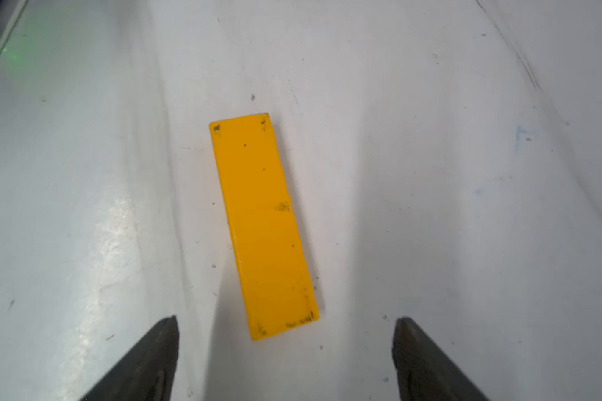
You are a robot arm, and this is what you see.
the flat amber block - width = 28 millimetres
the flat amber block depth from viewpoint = 122 millimetres
